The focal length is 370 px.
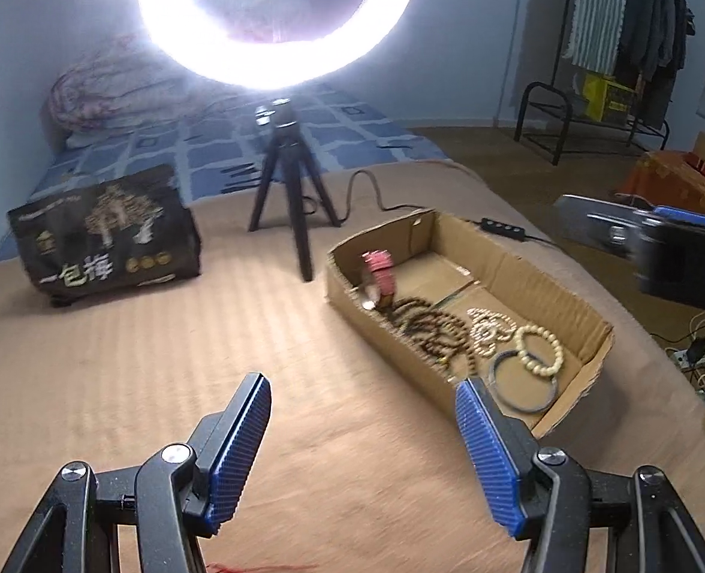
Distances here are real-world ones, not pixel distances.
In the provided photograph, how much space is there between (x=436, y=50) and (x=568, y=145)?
0.991 metres

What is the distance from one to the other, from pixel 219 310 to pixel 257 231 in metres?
0.152

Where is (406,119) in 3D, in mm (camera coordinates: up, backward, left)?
(898, -1830, -288)

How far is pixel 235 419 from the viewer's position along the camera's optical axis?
91 mm

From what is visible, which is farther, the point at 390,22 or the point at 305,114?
the point at 305,114

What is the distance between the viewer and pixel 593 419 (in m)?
0.291

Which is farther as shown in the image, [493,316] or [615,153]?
[615,153]

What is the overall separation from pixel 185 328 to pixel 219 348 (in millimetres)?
51

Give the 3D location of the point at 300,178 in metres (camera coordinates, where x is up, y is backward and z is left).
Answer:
(0.120, -0.399, 0.058)

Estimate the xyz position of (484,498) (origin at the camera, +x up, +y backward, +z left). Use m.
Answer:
(-0.168, -0.243, -0.104)

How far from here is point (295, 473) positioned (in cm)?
26.0

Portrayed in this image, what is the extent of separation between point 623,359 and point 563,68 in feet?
7.461

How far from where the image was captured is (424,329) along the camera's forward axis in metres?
0.368

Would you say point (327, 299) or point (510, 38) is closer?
point (327, 299)

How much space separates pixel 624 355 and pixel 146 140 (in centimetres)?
110.4

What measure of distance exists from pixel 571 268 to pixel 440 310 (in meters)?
0.243

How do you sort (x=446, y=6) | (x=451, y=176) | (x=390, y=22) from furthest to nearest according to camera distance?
(x=446, y=6), (x=451, y=176), (x=390, y=22)

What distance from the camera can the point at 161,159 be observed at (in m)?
0.723

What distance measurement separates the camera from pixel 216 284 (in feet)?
1.368

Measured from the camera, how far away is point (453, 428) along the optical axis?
0.957 feet

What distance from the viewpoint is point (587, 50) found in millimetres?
1361

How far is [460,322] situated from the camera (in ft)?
1.212

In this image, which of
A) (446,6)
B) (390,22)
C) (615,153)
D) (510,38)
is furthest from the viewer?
(615,153)
